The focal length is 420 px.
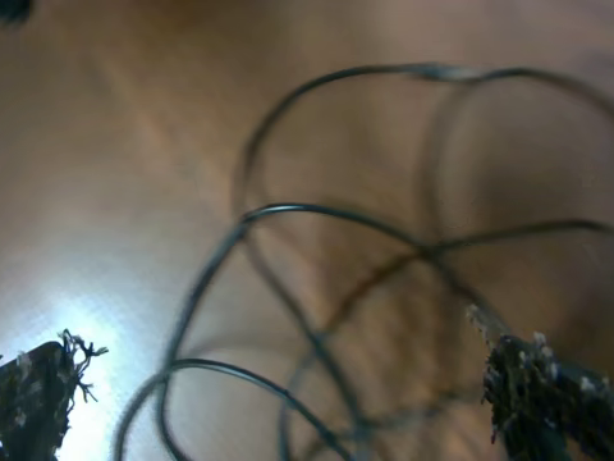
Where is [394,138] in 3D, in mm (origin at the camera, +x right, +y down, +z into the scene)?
(55, -58, 268)

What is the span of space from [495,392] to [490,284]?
18.6 centimetres

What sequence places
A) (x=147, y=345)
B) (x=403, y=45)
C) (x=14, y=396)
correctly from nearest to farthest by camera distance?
(x=14, y=396) < (x=147, y=345) < (x=403, y=45)

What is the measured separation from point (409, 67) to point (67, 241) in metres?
0.242

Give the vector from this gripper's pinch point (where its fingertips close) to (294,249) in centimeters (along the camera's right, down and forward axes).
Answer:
(0.1, -2.3, 15.7)

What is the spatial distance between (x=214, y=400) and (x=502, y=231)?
202mm

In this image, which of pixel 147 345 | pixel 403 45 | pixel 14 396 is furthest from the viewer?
pixel 403 45

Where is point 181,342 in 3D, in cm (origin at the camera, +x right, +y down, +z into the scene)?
(-7.4, 6.5, 23.7)

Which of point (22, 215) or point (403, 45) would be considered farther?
point (403, 45)

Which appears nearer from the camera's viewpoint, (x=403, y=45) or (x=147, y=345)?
(x=147, y=345)

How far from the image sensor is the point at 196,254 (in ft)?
0.801

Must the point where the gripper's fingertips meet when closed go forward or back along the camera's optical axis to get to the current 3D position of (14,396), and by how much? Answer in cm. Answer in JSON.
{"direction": "back", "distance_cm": 2.3}

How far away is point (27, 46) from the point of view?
24.8 cm

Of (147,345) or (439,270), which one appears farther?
(439,270)

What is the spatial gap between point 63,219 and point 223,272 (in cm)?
10.2

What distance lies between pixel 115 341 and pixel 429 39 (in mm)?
274

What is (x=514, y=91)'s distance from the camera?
282 millimetres

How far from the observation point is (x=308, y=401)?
24.1cm

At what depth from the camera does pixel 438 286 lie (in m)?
0.259

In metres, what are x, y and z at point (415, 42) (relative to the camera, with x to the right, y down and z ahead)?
(0.071, -0.123, 0.278)

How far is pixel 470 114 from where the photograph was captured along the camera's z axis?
0.905 ft

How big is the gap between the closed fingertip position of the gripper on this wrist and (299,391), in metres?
0.158

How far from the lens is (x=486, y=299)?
261 mm

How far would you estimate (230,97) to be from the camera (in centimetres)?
25.9

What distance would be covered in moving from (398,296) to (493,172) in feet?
0.330

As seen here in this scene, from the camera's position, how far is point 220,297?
0.796ft

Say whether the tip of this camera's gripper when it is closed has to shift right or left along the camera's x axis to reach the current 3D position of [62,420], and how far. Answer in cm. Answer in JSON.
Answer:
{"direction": "left", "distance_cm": 4.6}
